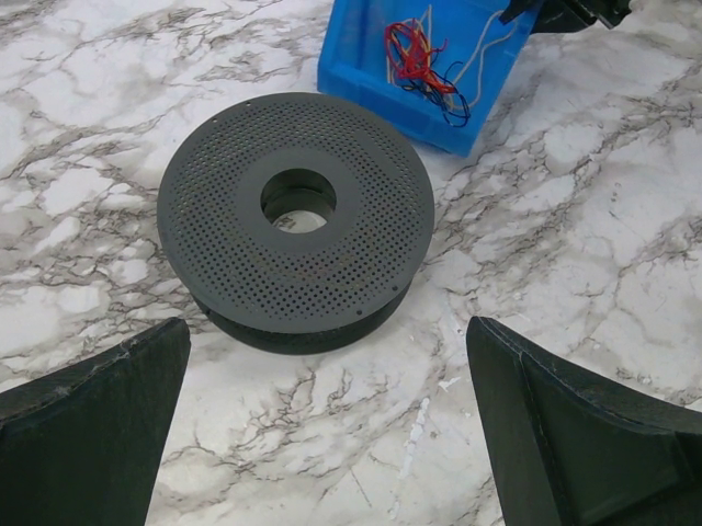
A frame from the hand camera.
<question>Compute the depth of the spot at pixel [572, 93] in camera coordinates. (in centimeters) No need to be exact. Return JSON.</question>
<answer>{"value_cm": 50}</answer>
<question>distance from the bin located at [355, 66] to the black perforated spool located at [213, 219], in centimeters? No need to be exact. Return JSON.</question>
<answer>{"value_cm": 21}</answer>
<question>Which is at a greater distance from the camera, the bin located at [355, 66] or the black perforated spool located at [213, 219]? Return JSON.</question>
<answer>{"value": "bin"}</answer>
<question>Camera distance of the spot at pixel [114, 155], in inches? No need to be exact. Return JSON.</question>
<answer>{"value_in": 17}</answer>
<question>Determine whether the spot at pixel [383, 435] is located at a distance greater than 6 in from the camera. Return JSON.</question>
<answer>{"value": true}</answer>
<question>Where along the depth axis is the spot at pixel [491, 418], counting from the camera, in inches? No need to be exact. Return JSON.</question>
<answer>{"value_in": 5}</answer>
